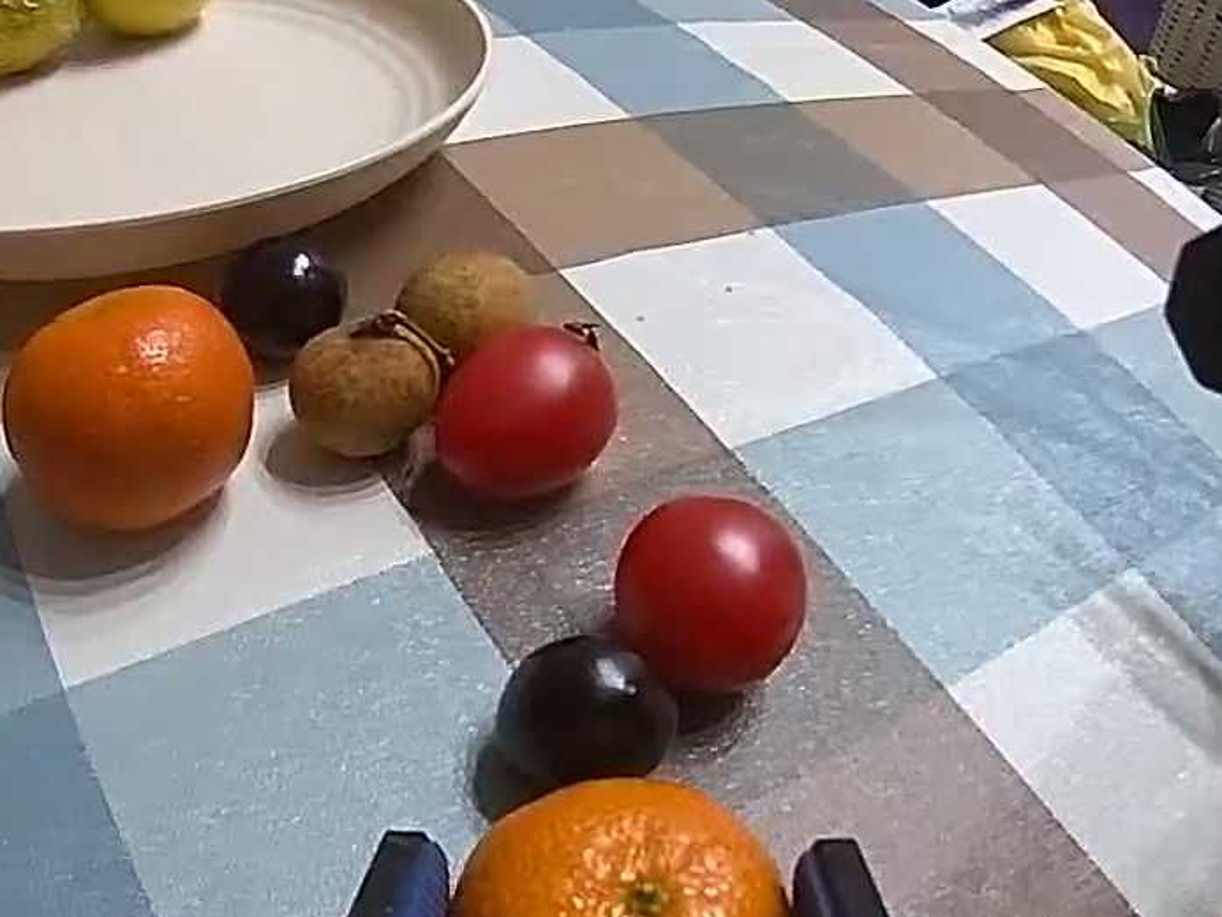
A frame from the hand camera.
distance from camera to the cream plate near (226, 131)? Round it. 25 centimetres, roughly.
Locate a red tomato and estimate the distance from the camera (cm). (711, 593), 16 centimetres
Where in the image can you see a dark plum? (588, 708)
